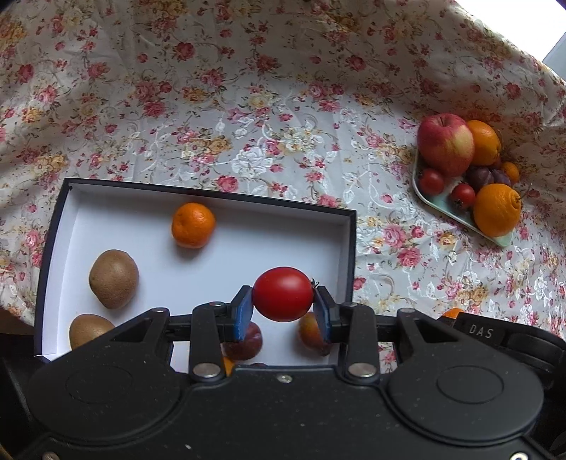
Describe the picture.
A black gripper holds a shiny red tomato over a white, dark-rimmed tray of produce on a floral cloth, with a dish of more fruit to the right.
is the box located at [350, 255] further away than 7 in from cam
Yes
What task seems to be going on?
Sorting or moving fruit and vegetables
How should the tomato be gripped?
Gently, so it isn't crushed
